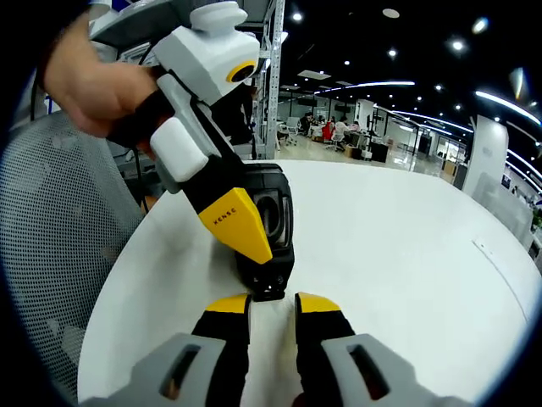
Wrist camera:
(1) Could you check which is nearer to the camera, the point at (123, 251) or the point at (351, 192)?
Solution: The point at (123, 251)
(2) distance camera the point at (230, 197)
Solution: 87 mm
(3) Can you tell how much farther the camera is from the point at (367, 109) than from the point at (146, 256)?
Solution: 4591 mm
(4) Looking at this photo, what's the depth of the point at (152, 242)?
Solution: 169 mm
